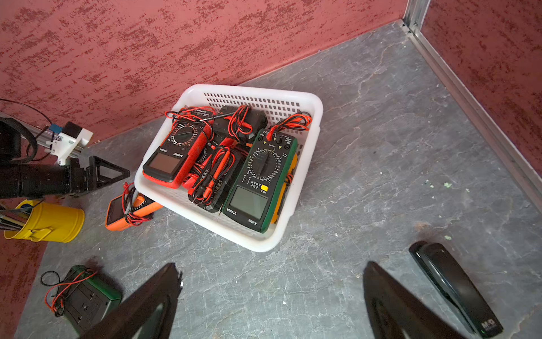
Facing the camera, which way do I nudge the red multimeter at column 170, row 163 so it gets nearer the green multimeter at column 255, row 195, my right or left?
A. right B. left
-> B
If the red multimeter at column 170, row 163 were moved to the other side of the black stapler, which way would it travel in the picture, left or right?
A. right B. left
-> A
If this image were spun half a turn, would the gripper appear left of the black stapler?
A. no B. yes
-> A
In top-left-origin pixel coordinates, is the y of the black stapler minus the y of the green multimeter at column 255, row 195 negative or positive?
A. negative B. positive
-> B
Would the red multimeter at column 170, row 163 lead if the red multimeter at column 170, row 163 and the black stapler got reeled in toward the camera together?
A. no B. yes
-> A
